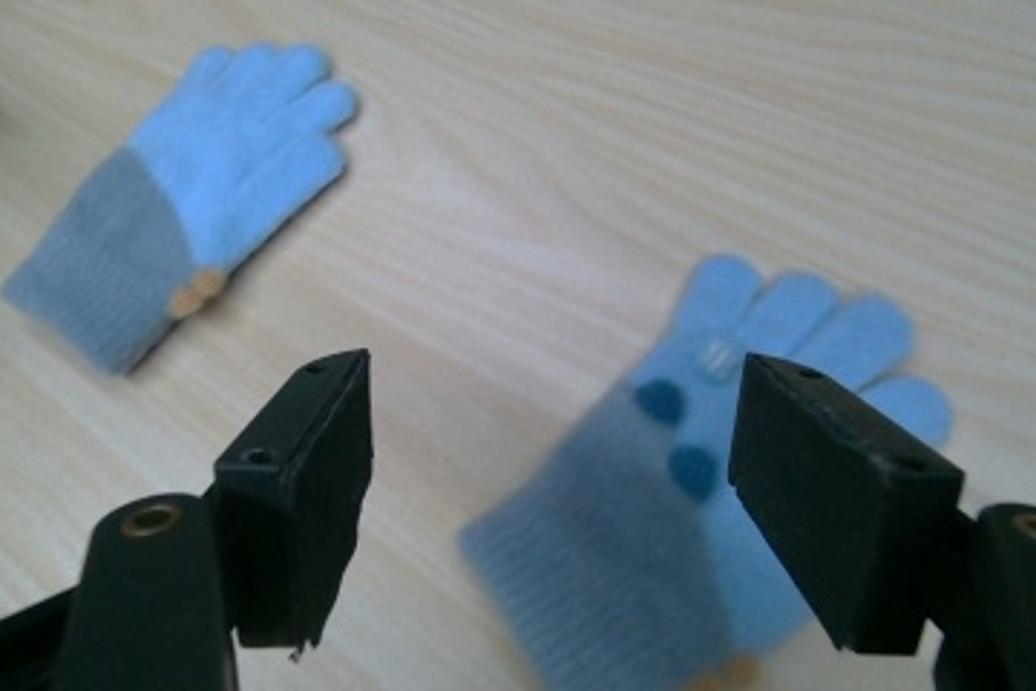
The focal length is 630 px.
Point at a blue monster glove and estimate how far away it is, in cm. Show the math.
Location: (231, 154)
Edge pixels: (54, 329), (323, 60)
Size in the image = √((323 − 54)² + (329 − 60)²) = 380 px
Real size ≈ 13.2 cm
Depth = focal length × real size / size in the image = 630 × 13.2 / 380 = 21.9 cm
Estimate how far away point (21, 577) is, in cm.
18.2
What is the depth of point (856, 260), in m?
0.182
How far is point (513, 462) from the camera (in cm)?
17.5
